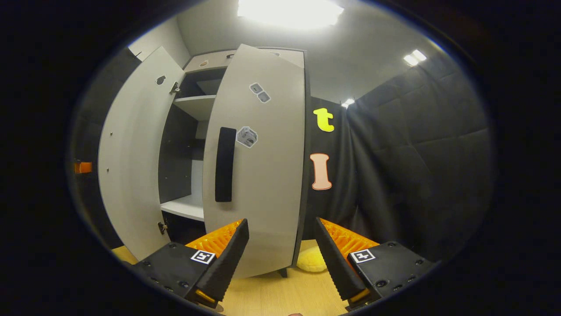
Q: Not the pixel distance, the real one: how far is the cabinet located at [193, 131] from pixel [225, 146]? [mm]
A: approx. 478 millimeters
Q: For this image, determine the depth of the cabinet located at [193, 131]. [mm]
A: approx. 628 millimeters
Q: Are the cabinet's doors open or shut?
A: The cabinet's doors are open.
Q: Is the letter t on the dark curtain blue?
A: No, the letter t is yellow.
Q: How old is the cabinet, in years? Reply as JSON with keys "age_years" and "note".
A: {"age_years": null, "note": "The cabinet's age can't be told from the photo."}
